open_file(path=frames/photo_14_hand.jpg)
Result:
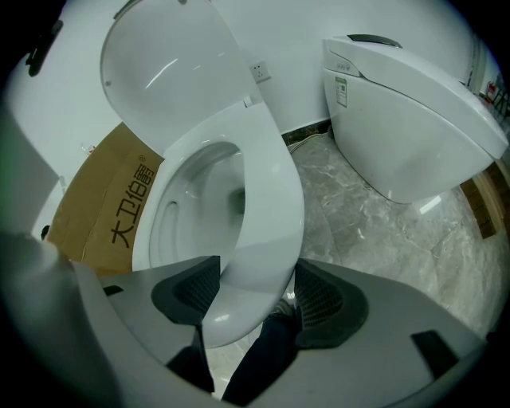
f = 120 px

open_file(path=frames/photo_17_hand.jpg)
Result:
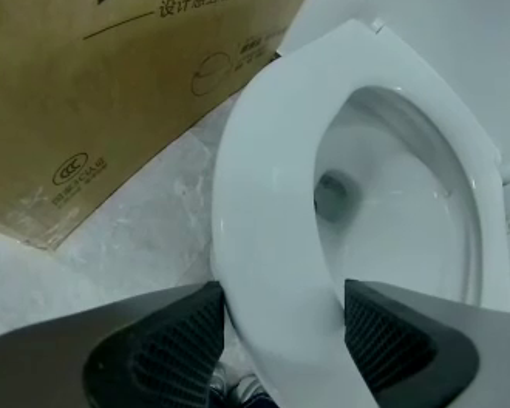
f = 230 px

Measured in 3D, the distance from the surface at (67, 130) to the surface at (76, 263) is 289 millimeters.
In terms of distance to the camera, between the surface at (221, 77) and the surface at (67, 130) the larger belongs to the surface at (221, 77).
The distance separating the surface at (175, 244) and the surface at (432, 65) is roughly 569 millimeters.
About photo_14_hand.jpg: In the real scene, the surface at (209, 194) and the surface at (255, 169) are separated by 286 millimeters, point to point.
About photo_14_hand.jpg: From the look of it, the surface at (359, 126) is 301 millimeters from the camera.
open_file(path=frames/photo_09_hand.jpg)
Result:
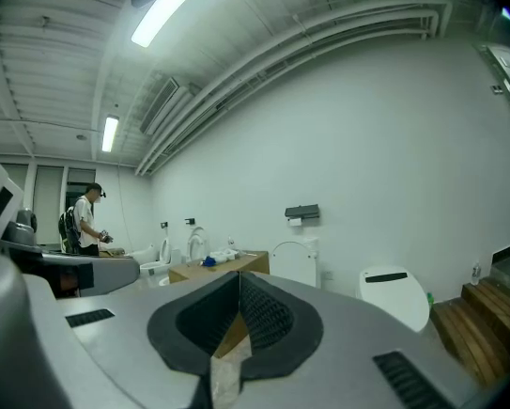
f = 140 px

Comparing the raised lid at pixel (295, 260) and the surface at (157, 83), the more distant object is the surface at (157, 83).
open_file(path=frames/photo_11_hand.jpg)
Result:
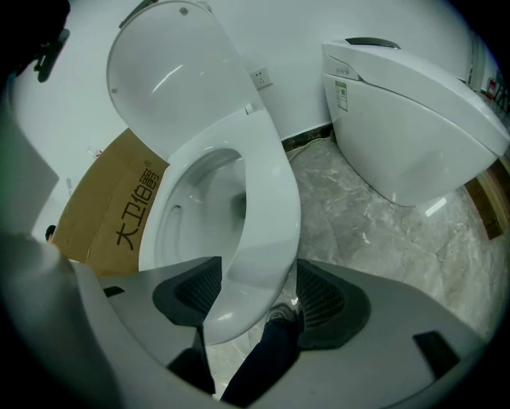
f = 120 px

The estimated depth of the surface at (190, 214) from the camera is 344 millimeters.
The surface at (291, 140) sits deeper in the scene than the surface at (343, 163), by 146 millimeters.
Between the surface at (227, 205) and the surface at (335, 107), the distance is 585 millimeters.
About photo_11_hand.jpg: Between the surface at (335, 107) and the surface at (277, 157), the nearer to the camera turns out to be the surface at (277, 157).
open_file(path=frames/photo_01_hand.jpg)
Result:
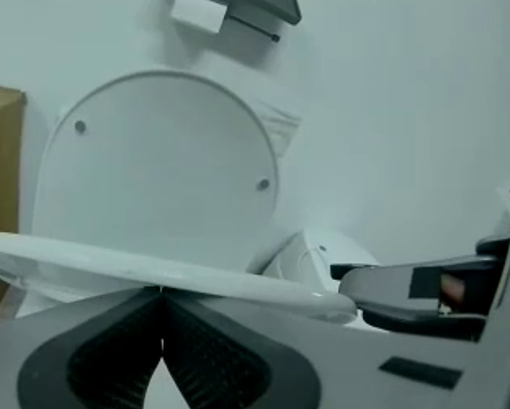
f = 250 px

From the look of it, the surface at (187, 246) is 387 millimeters from the camera.
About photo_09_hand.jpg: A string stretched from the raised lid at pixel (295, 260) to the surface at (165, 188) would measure 3026 millimeters.
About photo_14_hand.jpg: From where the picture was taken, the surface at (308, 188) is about 550 millimeters away.
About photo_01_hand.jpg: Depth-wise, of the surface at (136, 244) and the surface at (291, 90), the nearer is the surface at (136, 244).
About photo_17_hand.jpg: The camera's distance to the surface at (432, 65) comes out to 245 millimeters.
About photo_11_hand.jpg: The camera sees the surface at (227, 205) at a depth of 419 millimeters.
